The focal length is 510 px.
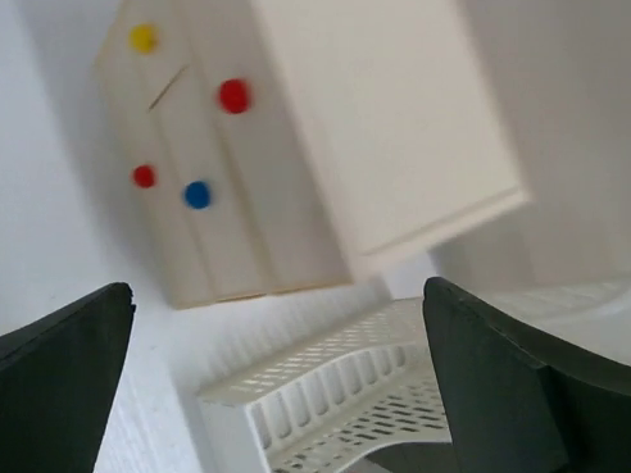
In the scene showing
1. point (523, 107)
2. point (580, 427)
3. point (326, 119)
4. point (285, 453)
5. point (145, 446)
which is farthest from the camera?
point (523, 107)

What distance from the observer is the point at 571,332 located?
42.3cm

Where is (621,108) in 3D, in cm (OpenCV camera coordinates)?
(27.6, -11.6, 46.2)

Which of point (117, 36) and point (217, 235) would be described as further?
point (117, 36)

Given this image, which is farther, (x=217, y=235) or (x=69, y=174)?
(x=69, y=174)

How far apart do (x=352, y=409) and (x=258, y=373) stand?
0.127m

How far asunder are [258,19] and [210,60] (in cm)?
5.4

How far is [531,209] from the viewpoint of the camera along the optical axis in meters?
0.553

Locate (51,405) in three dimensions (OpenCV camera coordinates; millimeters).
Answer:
(-52, 33, 98)

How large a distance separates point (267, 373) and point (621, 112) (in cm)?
39.3

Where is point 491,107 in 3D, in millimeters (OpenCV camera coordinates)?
(118, -87, 342)

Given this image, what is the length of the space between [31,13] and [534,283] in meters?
0.565

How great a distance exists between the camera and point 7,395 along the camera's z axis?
0.083 metres

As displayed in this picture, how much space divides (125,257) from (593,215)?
1.457ft

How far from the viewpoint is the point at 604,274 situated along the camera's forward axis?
1.695 ft

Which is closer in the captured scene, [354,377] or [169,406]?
[169,406]

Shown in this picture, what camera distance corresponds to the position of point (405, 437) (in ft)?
1.393

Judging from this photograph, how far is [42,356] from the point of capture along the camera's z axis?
0.094 metres

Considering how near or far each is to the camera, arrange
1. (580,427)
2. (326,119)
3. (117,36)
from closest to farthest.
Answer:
(580,427)
(326,119)
(117,36)

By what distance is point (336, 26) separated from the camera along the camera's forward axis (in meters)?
0.272

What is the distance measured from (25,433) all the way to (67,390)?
0.017 meters

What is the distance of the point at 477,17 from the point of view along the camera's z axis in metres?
0.534

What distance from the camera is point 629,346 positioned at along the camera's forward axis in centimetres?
39.3
